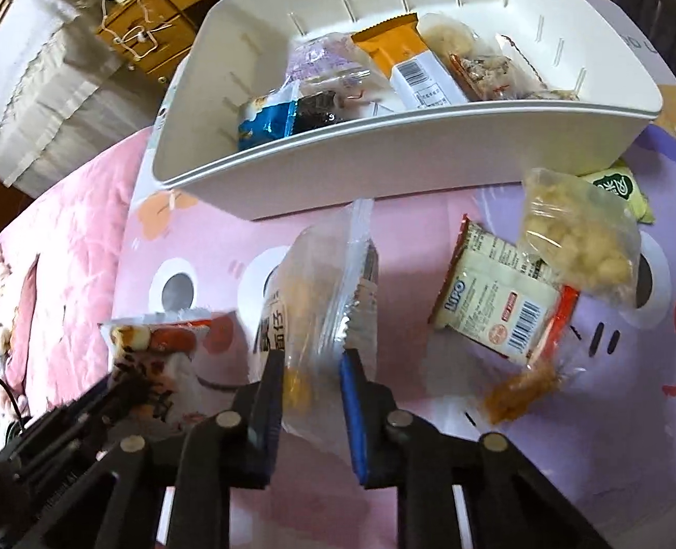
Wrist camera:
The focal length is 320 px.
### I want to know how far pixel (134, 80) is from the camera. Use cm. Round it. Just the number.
98

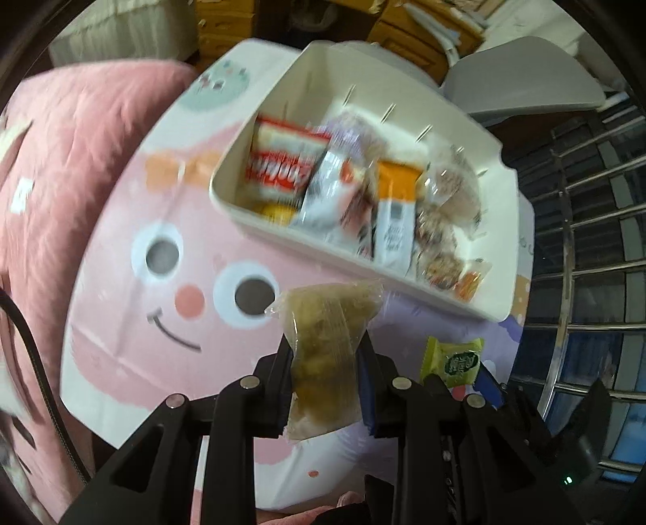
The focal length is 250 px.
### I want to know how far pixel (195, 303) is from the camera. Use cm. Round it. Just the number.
23

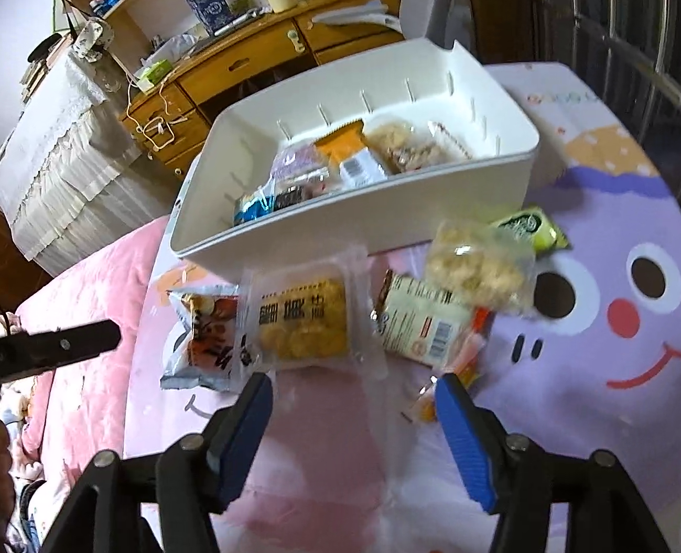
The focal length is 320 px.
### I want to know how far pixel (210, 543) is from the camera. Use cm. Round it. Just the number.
4

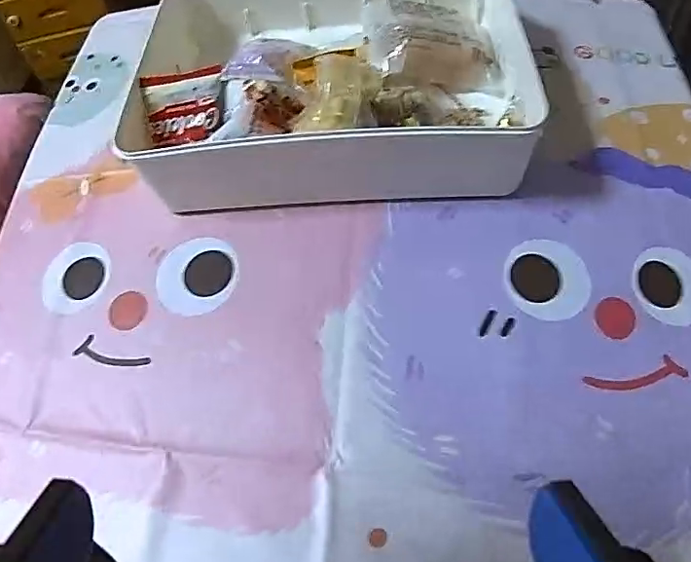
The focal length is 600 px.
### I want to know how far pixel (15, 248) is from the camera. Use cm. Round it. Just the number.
49

